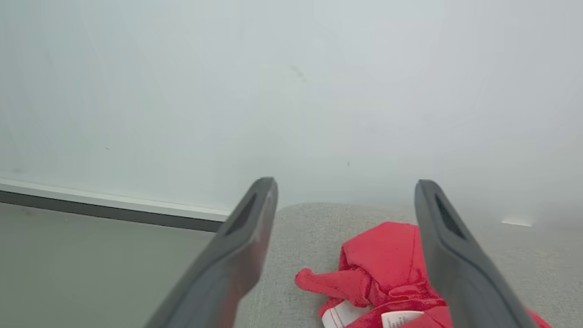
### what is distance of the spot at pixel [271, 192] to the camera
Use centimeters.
10.2

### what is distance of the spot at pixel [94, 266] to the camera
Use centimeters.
79.9

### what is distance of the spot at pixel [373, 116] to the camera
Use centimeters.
63.7

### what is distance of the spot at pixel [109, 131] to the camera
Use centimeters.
75.4

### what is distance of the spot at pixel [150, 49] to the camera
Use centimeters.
64.2

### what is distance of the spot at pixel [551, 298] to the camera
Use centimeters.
35.6

